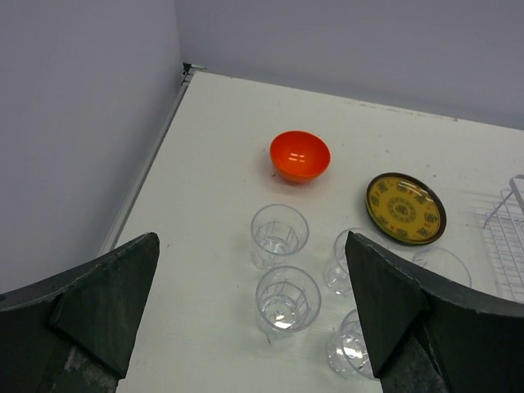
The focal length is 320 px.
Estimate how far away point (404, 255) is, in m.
0.546
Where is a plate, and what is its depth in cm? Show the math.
Pixel: (408, 212)
Opposite edges: (370, 184), (441, 234)
Apparent span = sqrt((441 - 370)^2 + (234 - 184)^2) = 87 px
Real span: about 15.0 cm
Distance from the camera = focal length * real span / apparent span = 320 * 15.0 / 87 = 55.2 cm
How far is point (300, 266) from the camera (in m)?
0.518
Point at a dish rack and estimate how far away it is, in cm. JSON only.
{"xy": [504, 220], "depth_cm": 61.5}
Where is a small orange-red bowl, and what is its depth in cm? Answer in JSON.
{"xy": [300, 155], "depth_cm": 61.5}
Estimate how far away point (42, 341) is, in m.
0.072
